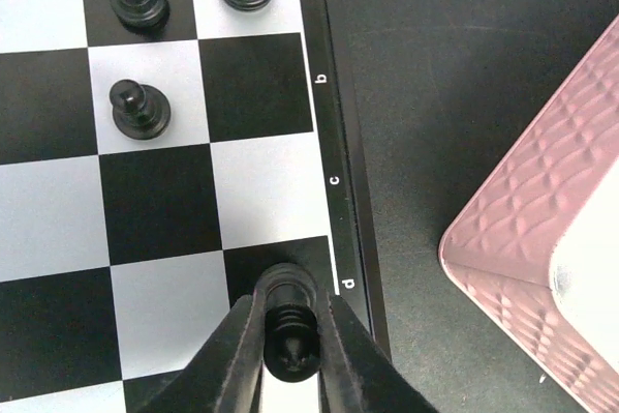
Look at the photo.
- fingertips → the board seen at (154,206): 5.0 centimeters
